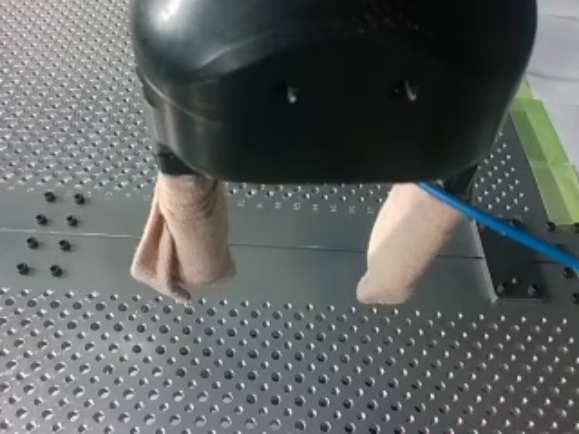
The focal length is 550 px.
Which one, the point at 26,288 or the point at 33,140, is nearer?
the point at 26,288

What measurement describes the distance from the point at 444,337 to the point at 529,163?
27.6 cm

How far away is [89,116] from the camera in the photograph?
0.648 meters

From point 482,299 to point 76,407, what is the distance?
1.233 feet

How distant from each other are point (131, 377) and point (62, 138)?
12.09 inches

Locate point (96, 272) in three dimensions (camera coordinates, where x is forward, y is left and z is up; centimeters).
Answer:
(51.1, 18.1, -5.2)

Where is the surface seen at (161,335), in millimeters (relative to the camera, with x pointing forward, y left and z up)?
(476, 112, -104)

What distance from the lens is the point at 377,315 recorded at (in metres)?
0.510

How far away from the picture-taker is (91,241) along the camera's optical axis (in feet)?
1.747

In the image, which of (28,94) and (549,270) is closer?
(549,270)

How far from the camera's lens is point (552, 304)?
0.536 meters

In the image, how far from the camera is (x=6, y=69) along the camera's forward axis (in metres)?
0.693

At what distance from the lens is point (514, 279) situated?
1.791 ft

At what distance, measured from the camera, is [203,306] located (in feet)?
1.636

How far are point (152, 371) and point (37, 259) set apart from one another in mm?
163

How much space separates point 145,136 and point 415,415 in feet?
1.361

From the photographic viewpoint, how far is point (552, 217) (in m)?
0.610

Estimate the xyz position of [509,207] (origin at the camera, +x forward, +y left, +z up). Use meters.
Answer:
(0.614, -0.241, 0.011)

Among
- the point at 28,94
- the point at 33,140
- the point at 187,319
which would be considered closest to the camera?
the point at 187,319

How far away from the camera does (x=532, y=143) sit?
68.8 cm

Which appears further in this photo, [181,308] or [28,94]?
[28,94]

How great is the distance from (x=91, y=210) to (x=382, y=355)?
32.1 cm

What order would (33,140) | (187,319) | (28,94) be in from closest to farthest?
1. (187,319)
2. (33,140)
3. (28,94)
